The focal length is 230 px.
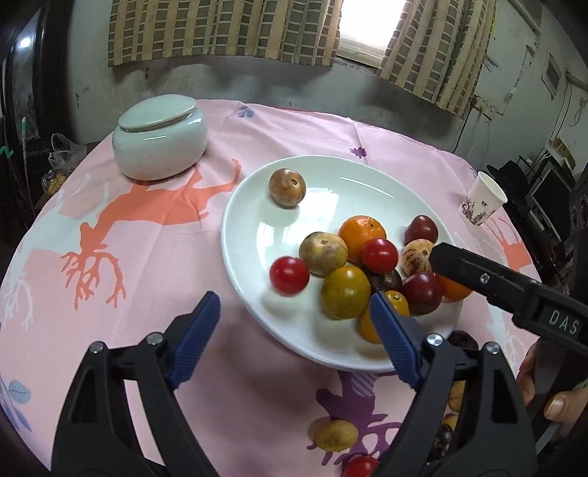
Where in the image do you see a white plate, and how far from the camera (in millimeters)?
(258,205), 226 millimeters

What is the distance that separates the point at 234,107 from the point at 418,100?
2.737 feet

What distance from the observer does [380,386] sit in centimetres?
14.0

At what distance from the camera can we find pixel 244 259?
181mm

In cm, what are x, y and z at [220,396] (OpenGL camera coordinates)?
(-5.1, -11.4, -12.0)

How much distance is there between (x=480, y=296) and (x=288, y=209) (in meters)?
0.278

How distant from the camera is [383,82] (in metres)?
0.723

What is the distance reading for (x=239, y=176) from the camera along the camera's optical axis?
26.7 centimetres

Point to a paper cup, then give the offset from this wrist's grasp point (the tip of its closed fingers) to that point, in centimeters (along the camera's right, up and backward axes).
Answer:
[483,198], offset (30.5, 9.0, -13.4)

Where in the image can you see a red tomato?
[361, 466]

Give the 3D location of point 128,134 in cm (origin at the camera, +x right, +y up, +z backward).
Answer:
(-19.3, 11.4, -19.1)

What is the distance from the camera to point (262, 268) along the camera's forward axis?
0.189 metres

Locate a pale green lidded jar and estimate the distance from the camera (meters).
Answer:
(160, 135), 0.205 meters

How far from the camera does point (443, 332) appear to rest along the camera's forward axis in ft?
0.482

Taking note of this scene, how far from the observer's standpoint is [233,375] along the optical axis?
0.434 ft

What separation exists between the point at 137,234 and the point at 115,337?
10.7cm

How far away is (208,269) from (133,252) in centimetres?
8.0

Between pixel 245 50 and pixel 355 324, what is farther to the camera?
pixel 245 50

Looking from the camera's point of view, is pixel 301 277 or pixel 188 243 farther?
pixel 188 243

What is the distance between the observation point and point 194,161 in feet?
0.874

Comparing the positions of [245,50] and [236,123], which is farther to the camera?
[245,50]
